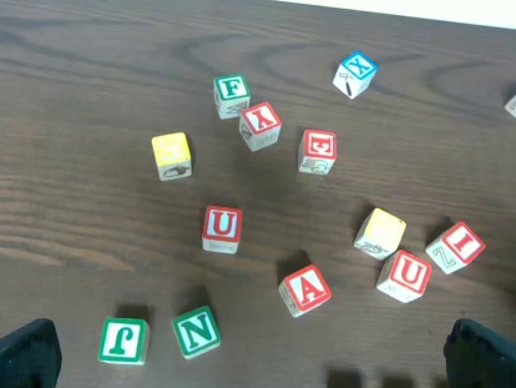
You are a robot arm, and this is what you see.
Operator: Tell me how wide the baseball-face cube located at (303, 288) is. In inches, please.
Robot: 1.4 inches
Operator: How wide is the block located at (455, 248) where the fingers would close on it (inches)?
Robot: 1.6 inches
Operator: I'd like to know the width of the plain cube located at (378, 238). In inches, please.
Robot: 1.3 inches
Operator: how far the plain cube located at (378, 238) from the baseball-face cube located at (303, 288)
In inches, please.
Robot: 3.2 inches
